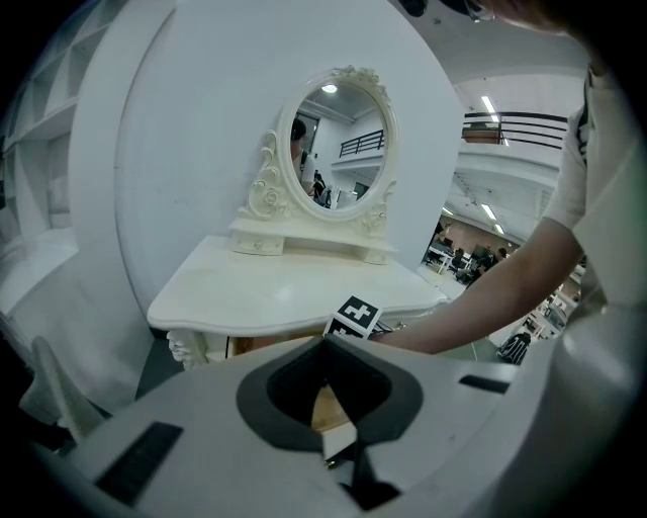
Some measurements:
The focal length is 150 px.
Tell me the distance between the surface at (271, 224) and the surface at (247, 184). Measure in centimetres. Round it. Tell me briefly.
Around 18 cm.
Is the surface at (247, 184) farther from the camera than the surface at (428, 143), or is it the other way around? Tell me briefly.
The surface at (428, 143), I'd say.
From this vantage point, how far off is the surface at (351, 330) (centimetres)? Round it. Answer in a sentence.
It's 20 cm away.
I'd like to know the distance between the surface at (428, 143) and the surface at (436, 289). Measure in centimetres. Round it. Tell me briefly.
Estimated: 82 cm.
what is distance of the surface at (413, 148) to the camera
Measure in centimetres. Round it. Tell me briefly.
64 cm, roughly.
